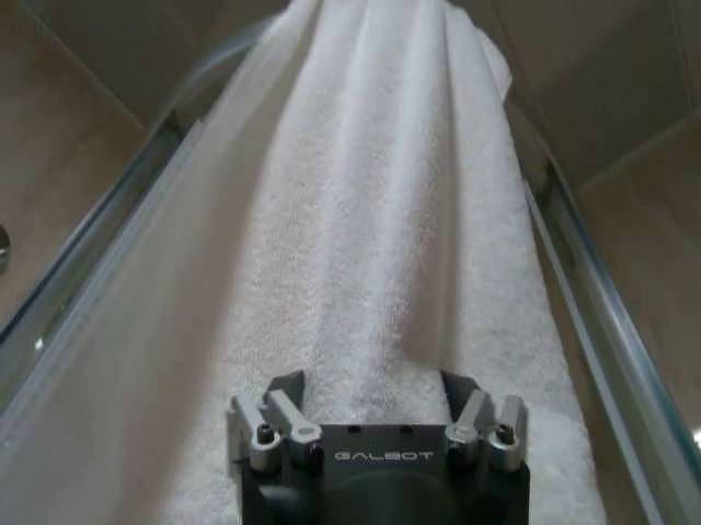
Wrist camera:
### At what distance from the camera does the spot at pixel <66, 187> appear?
82.6 centimeters

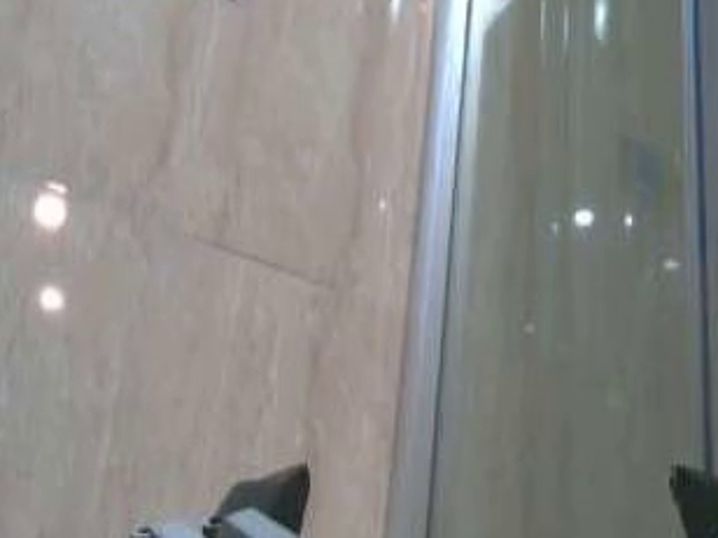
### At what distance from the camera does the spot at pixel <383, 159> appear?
81.9 centimeters

